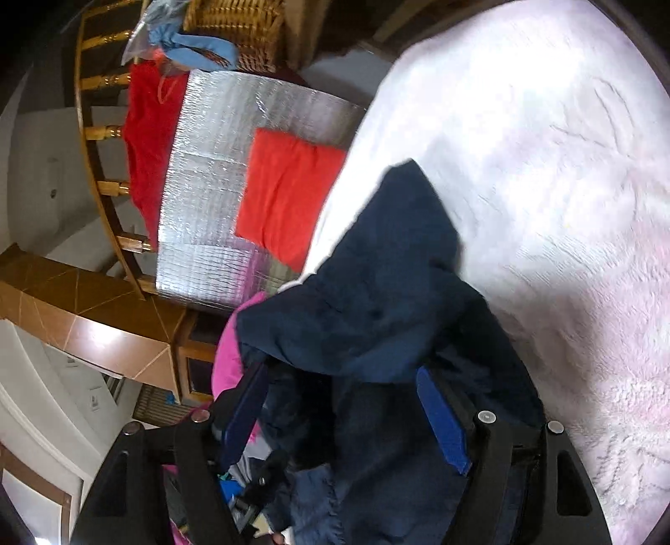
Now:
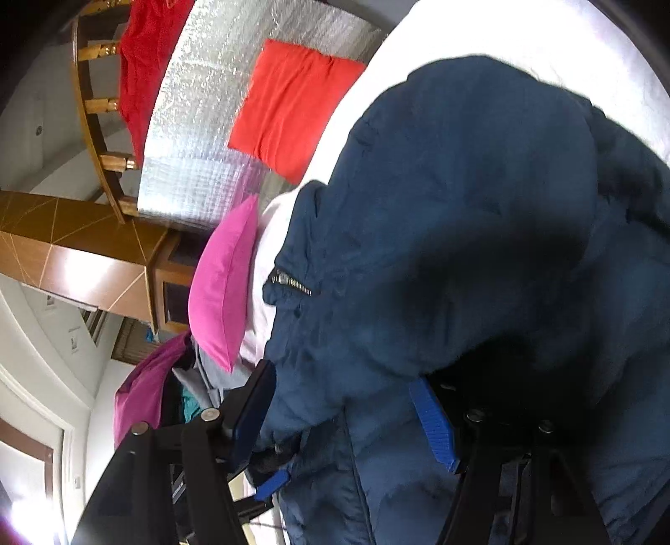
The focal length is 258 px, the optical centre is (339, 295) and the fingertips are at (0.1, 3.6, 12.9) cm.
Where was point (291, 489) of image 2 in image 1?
[303, 531]
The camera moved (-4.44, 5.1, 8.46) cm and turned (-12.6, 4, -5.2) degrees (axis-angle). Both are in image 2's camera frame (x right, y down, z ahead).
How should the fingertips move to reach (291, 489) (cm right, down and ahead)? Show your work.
Same point in image 1: (303, 531)
Lens distortion: too large to triangulate
Depth by eye: about 24.8 cm
Right of the camera: about -6.0 cm
Down from the camera: about 23.9 cm
Offset = (right, down, depth) - fingertips = (-6.0, 23.9, 24.8) - (0.1, 3.6, 12.9) = (-6.1, 20.3, 11.9) cm
Between the fingers? no
